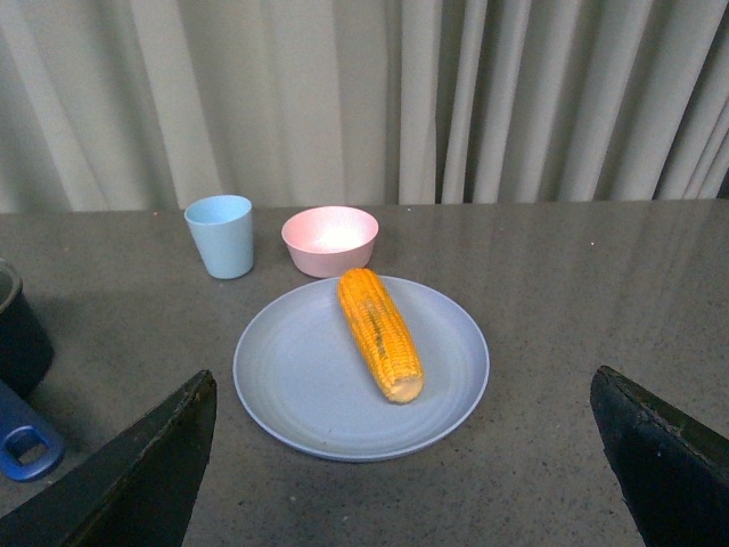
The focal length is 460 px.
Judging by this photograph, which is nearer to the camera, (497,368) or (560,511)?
(560,511)

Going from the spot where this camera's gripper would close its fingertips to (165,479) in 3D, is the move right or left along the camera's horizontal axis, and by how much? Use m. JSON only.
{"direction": "left", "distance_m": 0.042}

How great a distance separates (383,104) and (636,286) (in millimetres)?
406

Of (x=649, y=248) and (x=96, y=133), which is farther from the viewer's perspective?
(x=96, y=133)

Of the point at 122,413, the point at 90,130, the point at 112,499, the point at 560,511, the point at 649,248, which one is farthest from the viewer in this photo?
the point at 90,130

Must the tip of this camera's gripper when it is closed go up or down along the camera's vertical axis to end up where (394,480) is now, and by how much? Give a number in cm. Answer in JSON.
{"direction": "down", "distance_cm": 12.3}

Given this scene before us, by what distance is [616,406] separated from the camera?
0.090m

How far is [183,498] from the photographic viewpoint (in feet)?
0.278

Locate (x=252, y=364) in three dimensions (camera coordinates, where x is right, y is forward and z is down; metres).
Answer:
(-0.099, 0.398, 0.075)

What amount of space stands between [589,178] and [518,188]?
0.343 feet

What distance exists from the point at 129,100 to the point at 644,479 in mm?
747

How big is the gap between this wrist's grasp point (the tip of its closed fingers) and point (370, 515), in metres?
0.246

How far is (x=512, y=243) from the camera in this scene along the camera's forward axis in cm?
61.1

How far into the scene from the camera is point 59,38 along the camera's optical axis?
1.864 ft

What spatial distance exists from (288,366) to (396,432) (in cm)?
11.8

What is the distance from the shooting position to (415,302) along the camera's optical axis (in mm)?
466

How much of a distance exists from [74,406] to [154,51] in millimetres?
442

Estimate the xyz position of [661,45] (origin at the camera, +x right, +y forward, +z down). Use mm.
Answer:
(393, 595, -310)

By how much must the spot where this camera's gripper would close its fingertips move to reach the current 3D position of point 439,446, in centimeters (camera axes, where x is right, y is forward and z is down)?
(4.9, 24.8, 10.6)

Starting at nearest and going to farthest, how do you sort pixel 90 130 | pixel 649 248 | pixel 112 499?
pixel 112 499
pixel 649 248
pixel 90 130

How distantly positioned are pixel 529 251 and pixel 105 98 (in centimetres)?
61.4

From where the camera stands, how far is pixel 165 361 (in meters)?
0.431

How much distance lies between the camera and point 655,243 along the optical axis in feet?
1.992

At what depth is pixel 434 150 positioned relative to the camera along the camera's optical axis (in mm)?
663

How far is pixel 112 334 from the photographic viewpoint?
0.465 metres

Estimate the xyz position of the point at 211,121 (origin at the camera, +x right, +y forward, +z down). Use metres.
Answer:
(-0.215, 0.633, -0.221)

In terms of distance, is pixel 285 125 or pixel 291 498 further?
pixel 285 125
